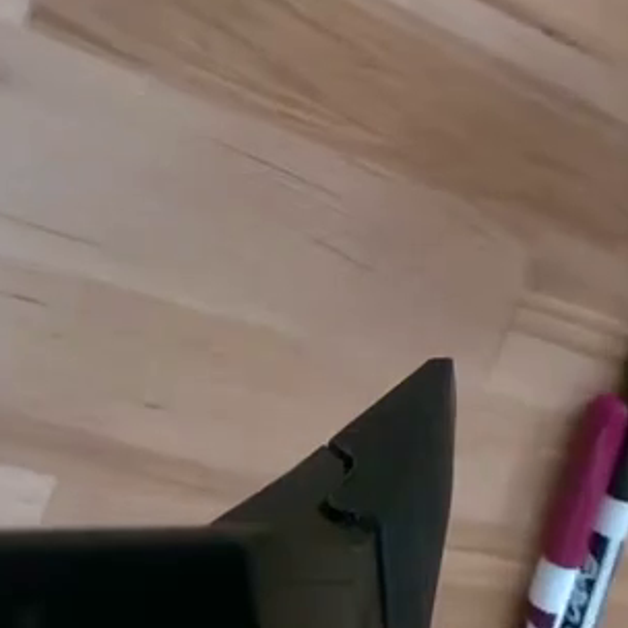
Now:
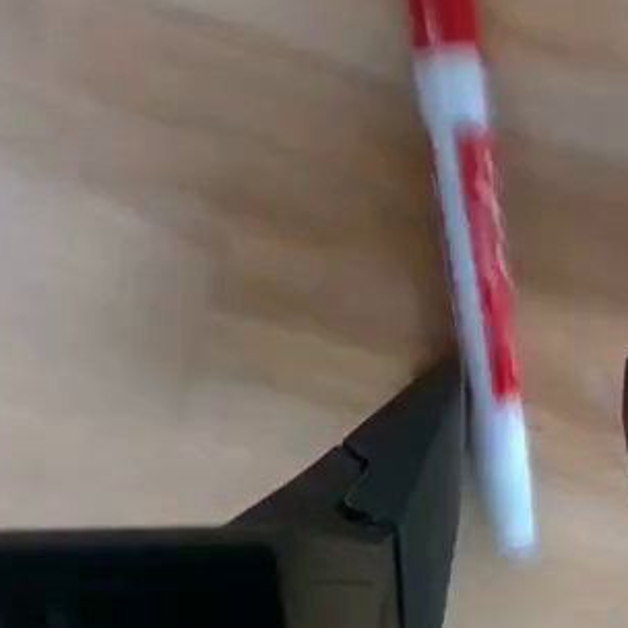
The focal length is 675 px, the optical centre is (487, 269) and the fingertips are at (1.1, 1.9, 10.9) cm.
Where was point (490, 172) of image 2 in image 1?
out of view
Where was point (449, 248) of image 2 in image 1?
out of view
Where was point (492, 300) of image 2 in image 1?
out of view
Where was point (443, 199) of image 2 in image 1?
out of view
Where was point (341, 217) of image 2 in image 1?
[615, 229]
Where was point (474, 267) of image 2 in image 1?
out of view
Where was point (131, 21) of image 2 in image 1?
[507, 86]
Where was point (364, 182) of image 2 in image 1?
out of view
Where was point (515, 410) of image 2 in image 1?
out of view
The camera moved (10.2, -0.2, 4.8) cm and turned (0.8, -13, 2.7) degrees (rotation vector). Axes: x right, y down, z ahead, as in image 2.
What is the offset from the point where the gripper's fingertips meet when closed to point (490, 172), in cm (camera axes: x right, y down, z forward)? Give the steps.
Match in image 1: out of view, so can't triangulate
Depth ≈ 11.9 cm
Right of the camera = (x − centre x) × depth ÷ focal length = (490 − 487) × 11.9 ÷ 675 = 0.1 cm
Down from the camera = (y − centre y) × depth ÷ focal length = (172 − 269) × 11.9 ÷ 675 = -1.7 cm
From the fingertips = (right, down, depth) − fingertips = (0.1, -1.7, 11.9) − (1.1, 1.9, 10.9) = (-1.0, -3.6, 1.0) cm
If I closed now, would that point be between the fingertips? no
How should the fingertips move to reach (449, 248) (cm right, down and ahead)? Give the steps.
Match in image 1: out of view, so can't triangulate
Depth ≈ 12.2 cm
Right of the camera = (x − centre x) × depth ÷ focal length = (449 − 487) × 12.2 ÷ 675 = -0.7 cm
Down from the camera = (y − centre y) × depth ÷ focal length = (248 − 269) × 12.2 ÷ 675 = -0.4 cm
From the fingertips = (right, down, depth) − fingertips = (-0.7, -0.4, 12.2) − (1.1, 1.9, 10.9) = (-1.8, -2.3, 1.3) cm
If I closed now, would that point be between the fingertips? no
